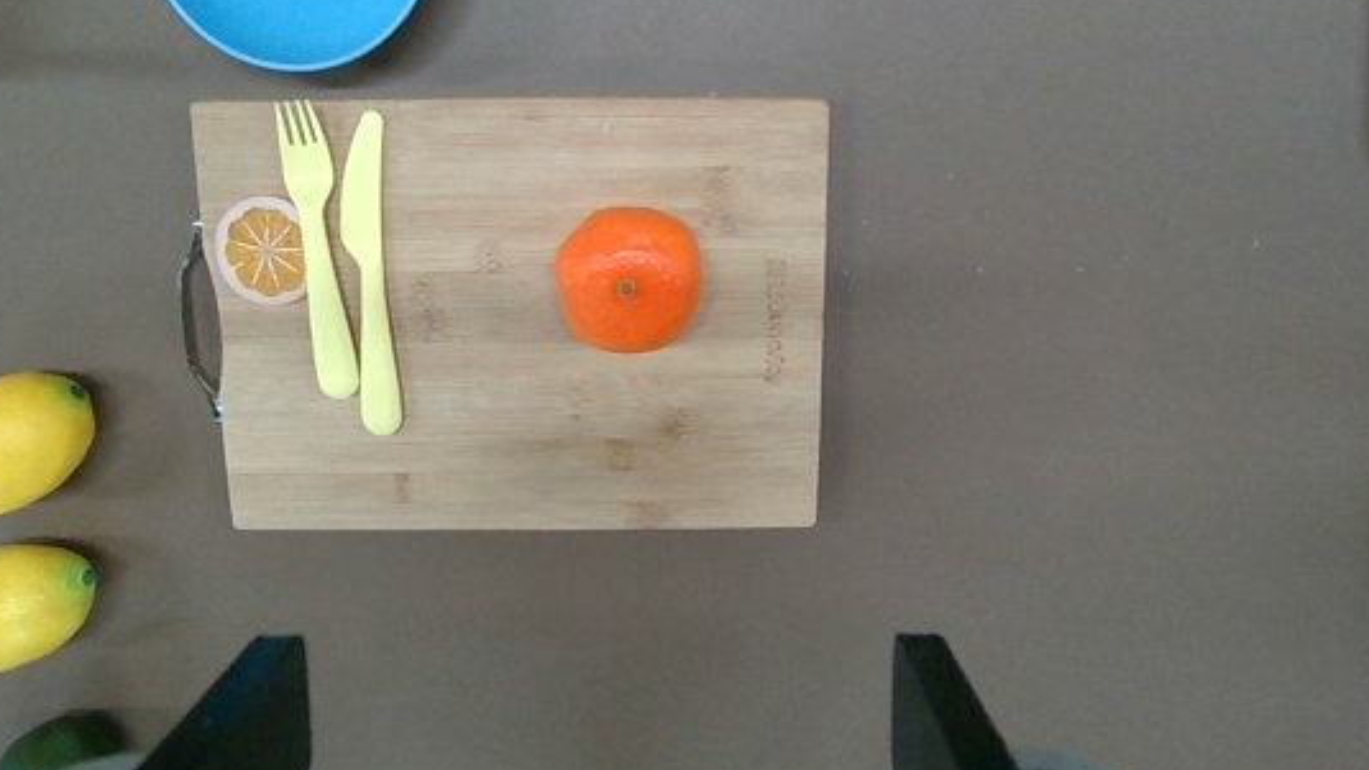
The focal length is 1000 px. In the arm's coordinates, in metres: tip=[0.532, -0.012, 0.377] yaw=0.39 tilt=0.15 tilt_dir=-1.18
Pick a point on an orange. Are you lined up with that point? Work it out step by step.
Orange: at (633, 264)
Spot straight below the gripper: (643, 259)
Gap right in the image: about -0.005 m
Gap up in the image: about -0.002 m
Image right, in the arm's axes = (cos(yaw), sin(yaw)) = (cos(0.39), sin(0.39)) = (0.925, 0.380)
Image up, in the arm's axes = (-sin(yaw), cos(yaw)) = (-0.380, 0.925)
Move = gap right * image right + gap up * image up = -0.005 * (0.925, 0.380) + (-0.002) * (-0.380, 0.925) = (-0.004, -0.004) m
Goal = tip + move = (0.532, -0.012) + (-0.004, -0.004) = (0.528, -0.016) m
Distance to move = sqrt((-0.004)^2 + (-0.004)^2) = 0.006 m
Lined up (within 0.02 m)? 0.006 < 0.02, so yes
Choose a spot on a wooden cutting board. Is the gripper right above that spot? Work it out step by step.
Wooden cutting board: at (536, 431)
Spot straight below the gripper: (643, 259)
Gap right in the image: about -0.062 m
Gap up in the image: about -0.106 m
Image right, in the arm's axes = (cos(yaw), sin(yaw)) = (cos(0.39), sin(0.39)) = (0.925, 0.380)
Image up, in the arm's axes = (-sin(yaw), cos(yaw)) = (-0.380, 0.925)
Move = gap right * image right + gap up * image up = -0.062 * (0.925, 0.380) + (-0.106) * (-0.380, 0.925) = (-0.017, -0.122) m
Goal = tip + move = (0.532, -0.012) + (-0.017, -0.122) = (0.515, -0.134) m
Distance to move = sqrt((-0.017)^2 + (-0.122)^2) = 0.123 m
Lined up (within 0.02 m)? 0.123 >= 0.02, so no
